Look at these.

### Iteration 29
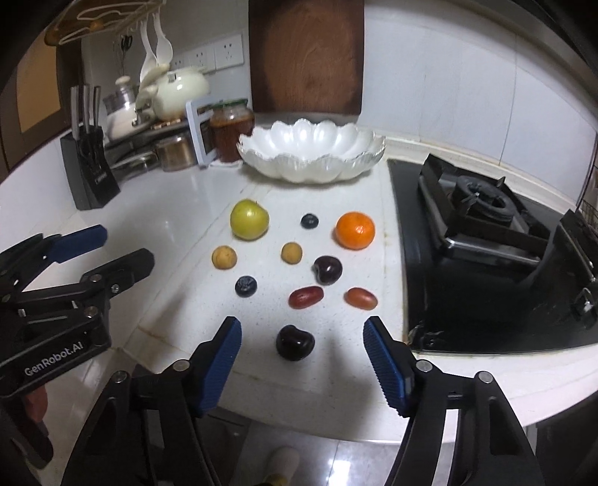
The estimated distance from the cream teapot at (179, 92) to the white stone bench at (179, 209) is 12.0 in.
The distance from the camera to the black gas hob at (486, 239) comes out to 9.0 in.

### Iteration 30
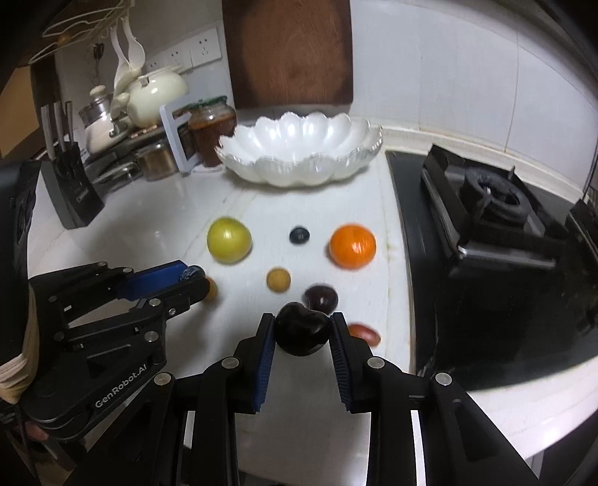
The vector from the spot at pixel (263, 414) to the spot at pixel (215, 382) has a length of 4.1 in.
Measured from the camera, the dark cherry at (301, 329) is 4.2 in away.
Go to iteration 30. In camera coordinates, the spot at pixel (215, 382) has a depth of 2.5 in.

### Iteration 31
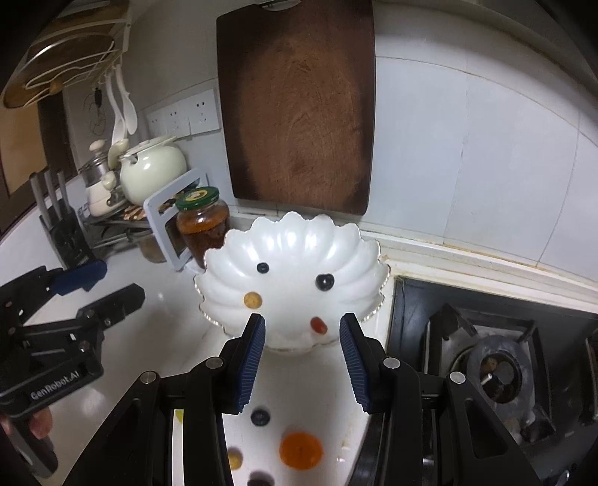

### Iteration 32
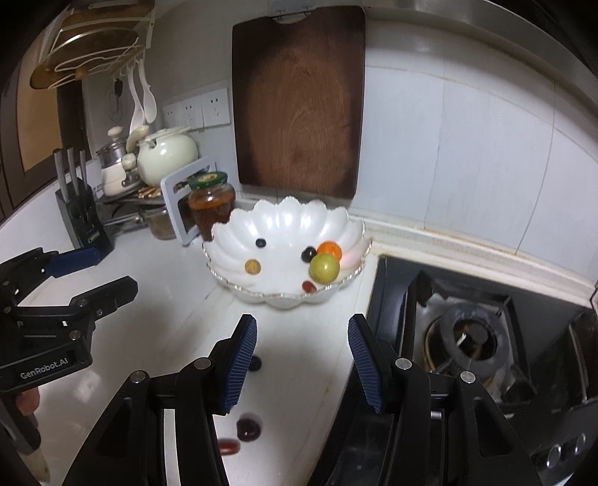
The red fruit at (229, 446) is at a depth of 6.8 in.

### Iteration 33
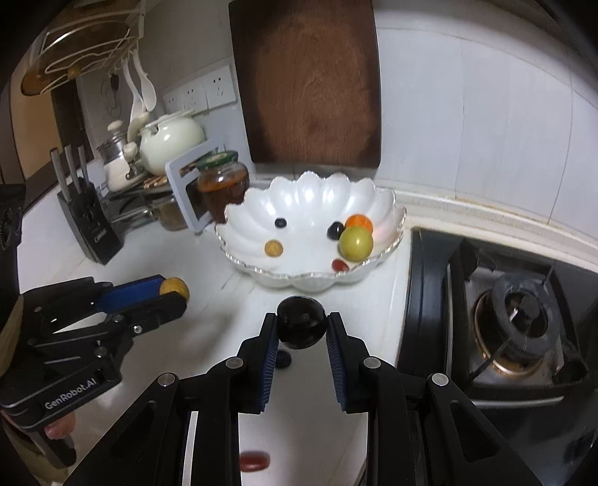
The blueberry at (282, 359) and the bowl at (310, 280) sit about 3.5 in from each other.

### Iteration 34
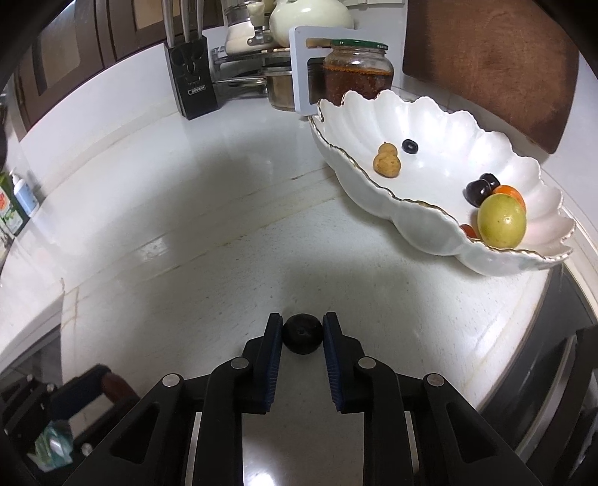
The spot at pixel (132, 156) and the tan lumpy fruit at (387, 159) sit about 18.3 in from each other.
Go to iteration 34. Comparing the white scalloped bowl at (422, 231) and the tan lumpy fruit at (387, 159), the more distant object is the tan lumpy fruit.
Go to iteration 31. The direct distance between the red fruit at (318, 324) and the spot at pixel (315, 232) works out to 7.5 in.
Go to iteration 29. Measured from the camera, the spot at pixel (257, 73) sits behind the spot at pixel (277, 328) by 8.7 in.
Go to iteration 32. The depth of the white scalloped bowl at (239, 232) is 17.7 in.
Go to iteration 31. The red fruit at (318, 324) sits 11.7 in from the camera.
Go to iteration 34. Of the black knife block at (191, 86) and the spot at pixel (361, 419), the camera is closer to the spot at pixel (361, 419).
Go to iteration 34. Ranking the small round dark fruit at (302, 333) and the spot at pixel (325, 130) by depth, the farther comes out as the spot at pixel (325, 130).
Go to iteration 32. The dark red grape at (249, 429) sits 7.3 in from the camera.
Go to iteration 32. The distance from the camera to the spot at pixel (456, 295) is 11.3 in.
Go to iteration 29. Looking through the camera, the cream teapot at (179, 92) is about 14.6 in away.
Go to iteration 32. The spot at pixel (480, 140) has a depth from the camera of 11.1 in.
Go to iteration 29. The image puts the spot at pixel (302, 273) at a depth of 9.4 in.
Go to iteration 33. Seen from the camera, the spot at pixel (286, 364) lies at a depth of 8.7 in.
